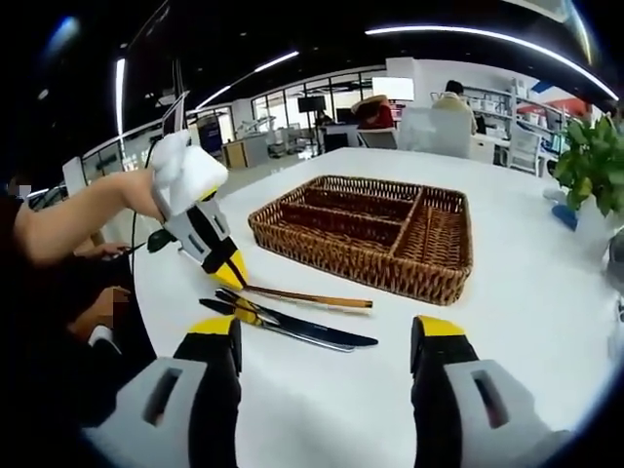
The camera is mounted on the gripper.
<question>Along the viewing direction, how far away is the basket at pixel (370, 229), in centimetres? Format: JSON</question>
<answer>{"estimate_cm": 31.4}</answer>
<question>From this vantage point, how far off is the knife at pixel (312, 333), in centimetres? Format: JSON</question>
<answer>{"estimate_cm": 19.7}</answer>
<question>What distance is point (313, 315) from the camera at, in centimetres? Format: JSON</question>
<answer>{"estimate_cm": 22.1}</answer>
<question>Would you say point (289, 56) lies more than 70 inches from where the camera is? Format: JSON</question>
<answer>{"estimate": true}</answer>
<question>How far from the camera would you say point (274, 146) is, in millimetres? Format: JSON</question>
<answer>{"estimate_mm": 4939}</answer>
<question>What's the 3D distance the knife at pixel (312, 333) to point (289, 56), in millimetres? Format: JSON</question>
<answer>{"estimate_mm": 4808}</answer>
